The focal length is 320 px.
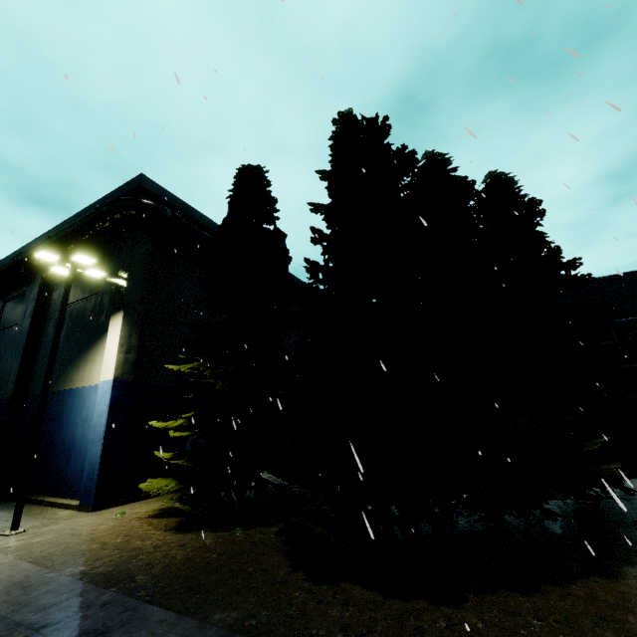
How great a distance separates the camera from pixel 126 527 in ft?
34.4

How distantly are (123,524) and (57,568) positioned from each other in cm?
358

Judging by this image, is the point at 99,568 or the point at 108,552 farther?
the point at 108,552

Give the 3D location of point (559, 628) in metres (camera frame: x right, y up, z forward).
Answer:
(3.54, -4.54, 4.67)

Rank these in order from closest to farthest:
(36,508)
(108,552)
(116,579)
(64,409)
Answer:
(116,579) < (108,552) < (36,508) < (64,409)

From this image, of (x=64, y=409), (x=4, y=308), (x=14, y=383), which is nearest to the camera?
(x=64, y=409)

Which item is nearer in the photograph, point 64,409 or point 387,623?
point 387,623

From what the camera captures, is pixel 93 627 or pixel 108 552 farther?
pixel 108 552

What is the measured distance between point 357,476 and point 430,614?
354cm

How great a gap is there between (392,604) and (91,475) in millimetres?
13306

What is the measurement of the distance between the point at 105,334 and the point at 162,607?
46.5 ft

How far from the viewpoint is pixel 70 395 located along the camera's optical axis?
16531 mm

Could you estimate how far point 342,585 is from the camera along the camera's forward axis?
242 inches

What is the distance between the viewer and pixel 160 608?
5.35 meters

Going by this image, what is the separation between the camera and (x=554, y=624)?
187 inches

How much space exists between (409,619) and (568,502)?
9.72 m

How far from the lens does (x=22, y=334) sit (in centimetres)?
2022

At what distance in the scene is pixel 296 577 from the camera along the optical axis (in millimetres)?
6547

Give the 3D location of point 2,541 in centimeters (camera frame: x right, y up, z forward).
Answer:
(-959, -678, 966)

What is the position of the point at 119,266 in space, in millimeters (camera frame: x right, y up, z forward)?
(-10248, 2697, 16438)

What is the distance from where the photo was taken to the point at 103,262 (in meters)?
18.8

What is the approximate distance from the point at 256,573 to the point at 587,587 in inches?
247

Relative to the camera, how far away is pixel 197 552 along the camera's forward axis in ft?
26.5
